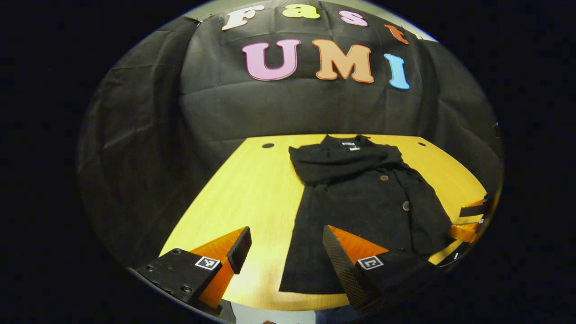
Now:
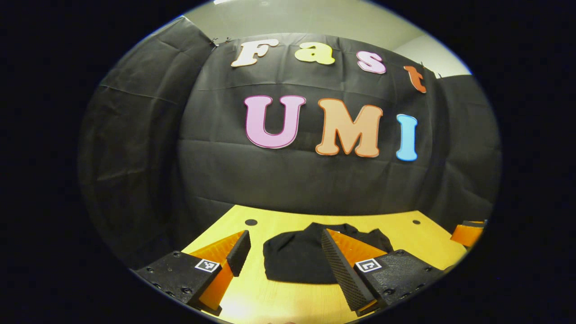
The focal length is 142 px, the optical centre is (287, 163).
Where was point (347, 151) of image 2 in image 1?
[345, 76]
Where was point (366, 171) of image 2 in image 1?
[365, 95]
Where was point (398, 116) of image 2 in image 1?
[386, 55]
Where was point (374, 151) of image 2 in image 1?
[369, 78]
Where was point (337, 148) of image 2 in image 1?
[336, 74]
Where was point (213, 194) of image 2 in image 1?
[223, 133]
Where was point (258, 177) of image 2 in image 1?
[267, 107]
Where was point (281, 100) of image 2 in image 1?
[278, 43]
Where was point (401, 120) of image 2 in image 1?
[388, 58]
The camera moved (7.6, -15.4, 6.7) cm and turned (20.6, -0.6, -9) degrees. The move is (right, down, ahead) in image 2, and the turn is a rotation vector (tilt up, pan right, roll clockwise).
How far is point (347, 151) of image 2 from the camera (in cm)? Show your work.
Match in image 1: (345, 76)
Lens distortion: too large to triangulate
Depth by eye ≈ 61.4 cm
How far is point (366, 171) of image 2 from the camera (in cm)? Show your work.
Match in image 1: (365, 95)
Lens distortion: too large to triangulate
Depth by eye ≈ 62.0 cm
